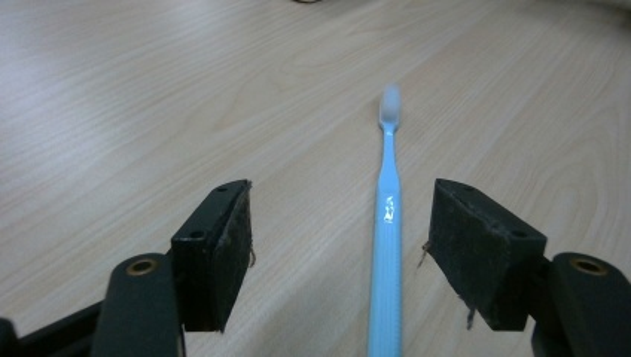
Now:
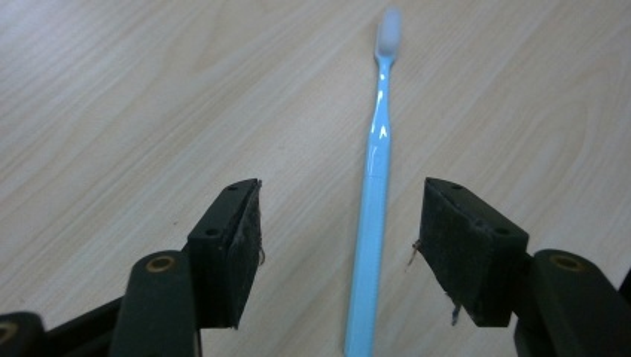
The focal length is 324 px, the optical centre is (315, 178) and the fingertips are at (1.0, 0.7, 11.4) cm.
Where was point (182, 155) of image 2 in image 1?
[187, 199]
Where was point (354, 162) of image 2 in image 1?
[365, 211]
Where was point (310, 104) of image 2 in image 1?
[319, 159]
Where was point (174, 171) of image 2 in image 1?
[177, 214]
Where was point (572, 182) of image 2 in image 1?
[599, 238]
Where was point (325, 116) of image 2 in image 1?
[333, 169]
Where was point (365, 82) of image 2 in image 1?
[371, 143]
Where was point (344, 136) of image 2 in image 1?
[353, 187]
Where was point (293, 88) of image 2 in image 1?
[303, 146]
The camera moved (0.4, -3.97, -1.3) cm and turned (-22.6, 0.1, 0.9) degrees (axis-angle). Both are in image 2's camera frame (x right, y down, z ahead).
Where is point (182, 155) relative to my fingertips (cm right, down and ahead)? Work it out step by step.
Same point in image 1: (187, 199)
Lens distortion: small
With the camera's turn undone = (187, 199) rotated by (22.6, -0.1, -0.9) degrees = (179, 69)
Shift in y = 69 - 155 = -86 px
Pixels from centre = 69 - 178 = -109 px
Depth = (focal length · move down - pixels from centre · move ahead) / shift = (324 · (-3.97) - (-109) · (-1.3)) / (-86) = (-1286.28 - 141.7) / (-86) = -1427.98 / (-86) = 16.6 cm
Right of the camera = (x - centre x) · depth / focal length = (182 - 315) · 16.6 / 324 = -6.8 cm
Down from the camera = (y - centre y) · depth / focal length = (155 - 178) · 16.6 / 324 = -1.2 cm
From the fingertips = (right, down, depth) - fingertips = (-6.8, -1.2, 16.6) - (1.0, 0.7, 11.4) = (-7.8, -1.9, 5.2) cm
Between the fingers? no
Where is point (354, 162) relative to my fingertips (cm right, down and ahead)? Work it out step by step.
Same point in image 1: (365, 211)
Lens distortion: small
With the camera's turn undone = (365, 211) rotated by (22.6, -0.1, -0.9) degrees = (366, 79)
Shift in y = 79 - 162 = -83 px
Pixels from centre = 79 - 178 = -99 px
Depth = (focal length · move down - pixels from centre · move ahead) / shift = (324 · (-3.97) - (-99) · (-1.3)) / (-83) = (-1286.28 - 128.7) / (-83) = -1414.98 / (-83) = 17.0 cm
Right of the camera = (x - centre x) · depth / focal length = (354 - 315) · 17.0 / 324 = 2.0 cm
Down from the camera = (y - centre y) · depth / focal length = (162 - 178) · 17.0 / 324 = -0.8 cm
From the fingertips = (right, down, depth) - fingertips = (2.0, -0.8, 17.0) - (1.0, 0.7, 11.4) = (1.0, -1.5, 5.6) cm
Between the fingers? no
